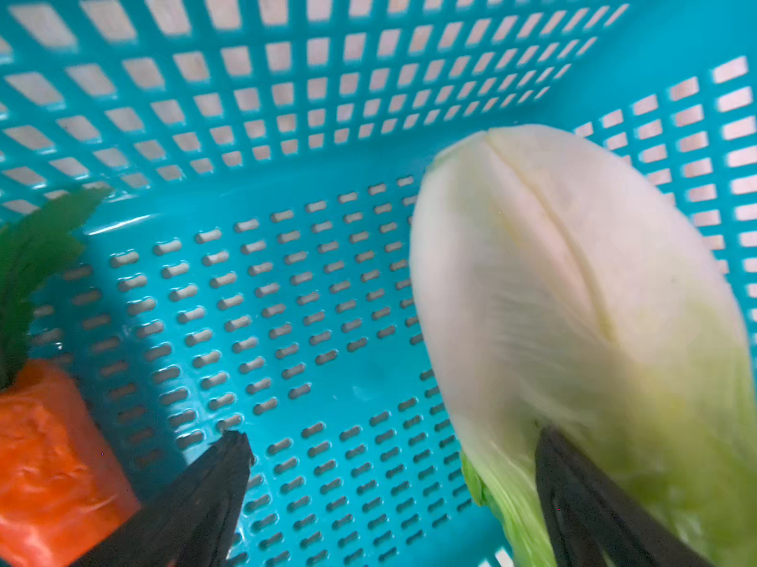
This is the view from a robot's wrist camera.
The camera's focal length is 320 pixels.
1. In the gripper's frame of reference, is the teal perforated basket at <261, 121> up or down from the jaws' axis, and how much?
0.082 m up
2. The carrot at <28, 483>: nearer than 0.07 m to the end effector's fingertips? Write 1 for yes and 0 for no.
0
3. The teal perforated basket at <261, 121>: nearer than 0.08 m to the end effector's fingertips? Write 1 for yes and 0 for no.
0
